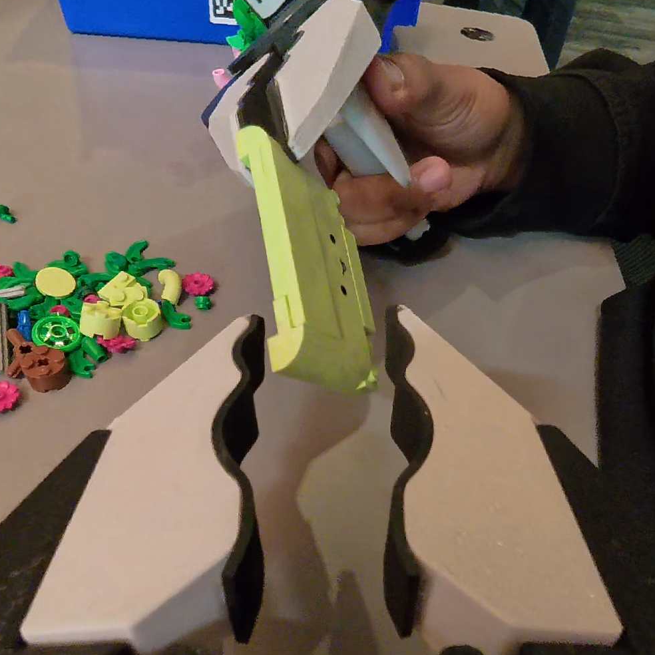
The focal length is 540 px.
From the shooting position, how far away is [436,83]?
0.23 m

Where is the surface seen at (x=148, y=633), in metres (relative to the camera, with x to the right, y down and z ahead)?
(-0.021, 0.036, 0.060)

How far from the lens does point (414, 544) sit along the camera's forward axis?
0.233 ft

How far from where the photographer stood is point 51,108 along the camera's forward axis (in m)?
0.37

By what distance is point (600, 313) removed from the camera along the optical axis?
0.28 metres

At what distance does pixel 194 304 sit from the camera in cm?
25.1

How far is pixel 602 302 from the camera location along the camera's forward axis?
28.7 centimetres

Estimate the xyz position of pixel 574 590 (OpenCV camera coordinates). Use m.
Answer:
(0.031, 0.034, 0.065)

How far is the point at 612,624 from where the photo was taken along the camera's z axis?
61 mm

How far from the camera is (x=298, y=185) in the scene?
139 millimetres

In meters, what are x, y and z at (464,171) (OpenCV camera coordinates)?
(0.070, -0.077, 0.279)

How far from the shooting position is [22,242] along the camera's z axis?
0.27m
